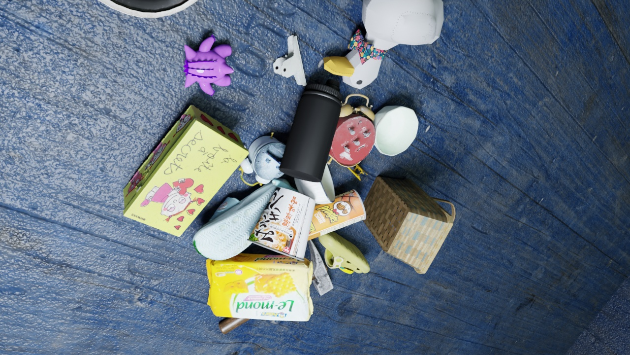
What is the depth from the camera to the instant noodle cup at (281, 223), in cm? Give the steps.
Opposite edges: (297, 191), (275, 251)
True size parallel to the image plane: about 13.0 cm
Apparent size = sqrt((297 - 275)^2 + (251 - 191)^2) = 64 px
Focal length: about 450 px
Depth = focal length * true size / apparent size = 450 * 13.0 / 64 = 91.4 cm
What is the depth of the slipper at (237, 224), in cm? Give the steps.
Opposite edges: (201, 254), (289, 184)
True size parallel to the image plane: about 23.8 cm
Apparent size = sqrt((289 - 201)^2 + (254 - 184)^2) = 112 px
Depth = focal length * true size / apparent size = 450 * 23.8 / 112 = 95.6 cm
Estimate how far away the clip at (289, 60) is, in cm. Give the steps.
Opposite edges: (292, 35), (302, 86)
True size parallel to the image plane: about 10.0 cm
Apparent size = sqrt((302 - 292)^2 + (86 - 35)^2) = 52 px
Depth = focal length * true size / apparent size = 450 * 10.0 / 52 = 86.5 cm
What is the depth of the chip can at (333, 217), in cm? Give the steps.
Opposite edges: (310, 226), (363, 205)
True size parallel to the image plane: about 13.0 cm
Apparent size = sqrt((363 - 310)^2 + (226 - 205)^2) = 57 px
Depth = focal length * true size / apparent size = 450 * 13.0 / 57 = 102.6 cm
